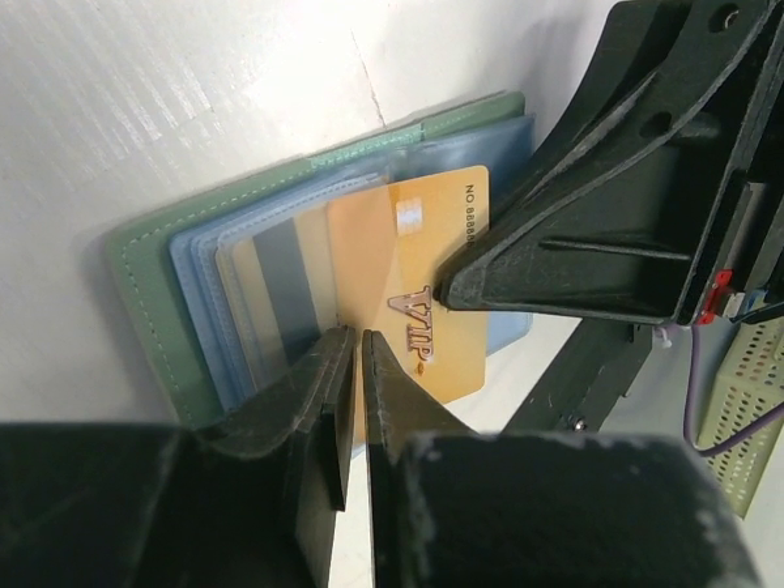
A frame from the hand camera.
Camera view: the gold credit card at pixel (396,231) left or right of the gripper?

right

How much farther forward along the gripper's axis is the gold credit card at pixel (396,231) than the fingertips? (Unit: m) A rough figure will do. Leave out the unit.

0.03

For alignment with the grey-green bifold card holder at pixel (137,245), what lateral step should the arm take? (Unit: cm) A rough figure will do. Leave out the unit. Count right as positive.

-5

